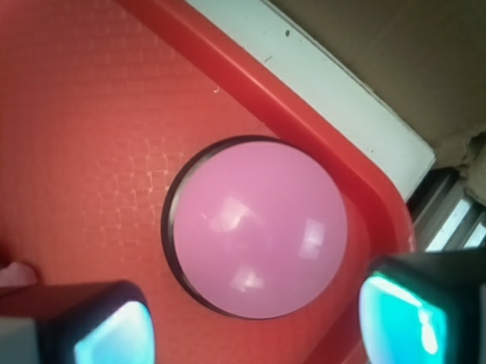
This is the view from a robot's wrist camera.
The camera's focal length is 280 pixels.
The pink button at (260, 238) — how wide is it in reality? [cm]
~7.2cm
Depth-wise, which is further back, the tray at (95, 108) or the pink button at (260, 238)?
the tray
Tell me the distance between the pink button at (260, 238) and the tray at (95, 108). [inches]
~4.2in
